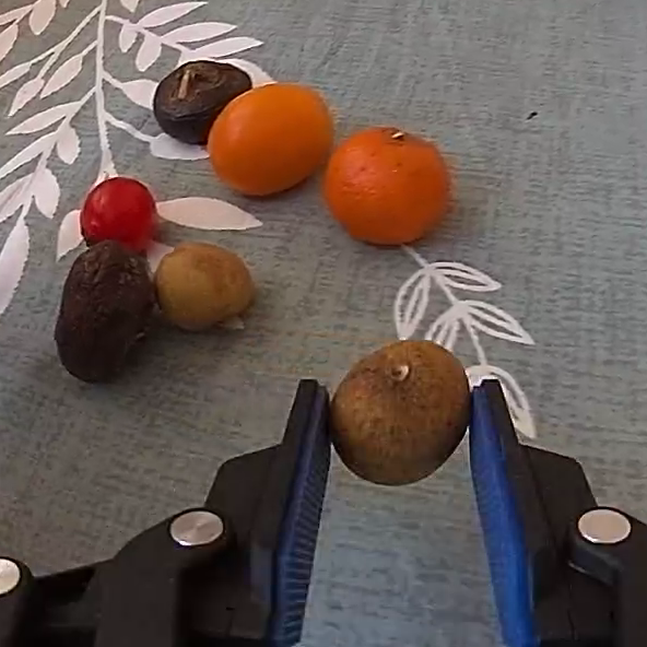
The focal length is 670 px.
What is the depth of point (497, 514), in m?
0.086
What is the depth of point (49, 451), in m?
0.162
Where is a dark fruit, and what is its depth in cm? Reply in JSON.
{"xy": [191, 97], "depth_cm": 24.7}
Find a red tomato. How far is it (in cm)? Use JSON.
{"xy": [118, 211], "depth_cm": 20.4}
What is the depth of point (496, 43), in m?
0.302
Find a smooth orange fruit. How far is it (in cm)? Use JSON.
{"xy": [270, 137], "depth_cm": 22.1}
